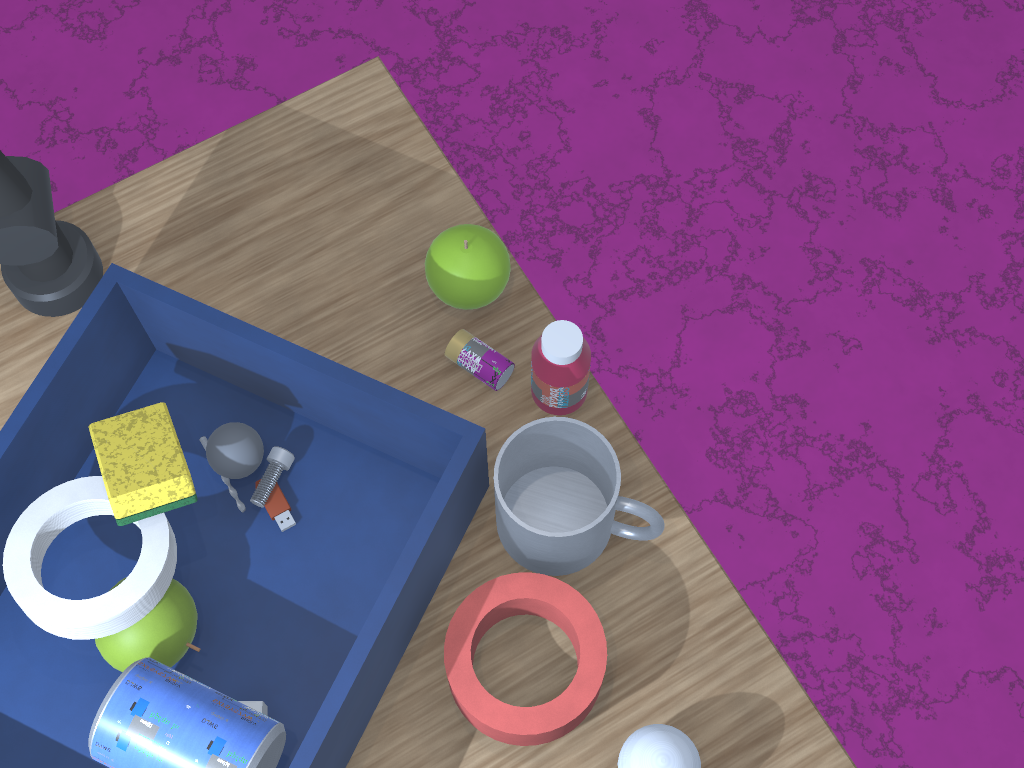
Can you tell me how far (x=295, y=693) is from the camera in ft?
3.291

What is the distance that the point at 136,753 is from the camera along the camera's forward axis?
2.946ft

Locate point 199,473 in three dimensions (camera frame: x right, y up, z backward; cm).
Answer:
(-23.9, -6.8, -107.0)

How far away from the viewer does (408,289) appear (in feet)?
3.720

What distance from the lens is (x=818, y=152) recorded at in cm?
198.2

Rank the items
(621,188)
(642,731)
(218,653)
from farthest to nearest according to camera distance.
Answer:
(621,188), (218,653), (642,731)

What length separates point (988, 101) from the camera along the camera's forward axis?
2.013 metres

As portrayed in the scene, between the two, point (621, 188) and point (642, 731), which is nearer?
point (642, 731)

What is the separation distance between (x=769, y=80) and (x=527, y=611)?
48.58 inches

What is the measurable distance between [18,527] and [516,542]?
345 millimetres

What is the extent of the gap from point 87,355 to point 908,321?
1.209 metres

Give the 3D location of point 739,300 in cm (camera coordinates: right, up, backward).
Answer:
(30.8, 11.3, -189.0)

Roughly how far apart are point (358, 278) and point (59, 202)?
98.0 centimetres

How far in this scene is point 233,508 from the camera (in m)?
1.058

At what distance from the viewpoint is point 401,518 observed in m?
1.054

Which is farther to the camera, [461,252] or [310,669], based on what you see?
[461,252]

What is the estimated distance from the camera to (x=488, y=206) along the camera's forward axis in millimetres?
1951
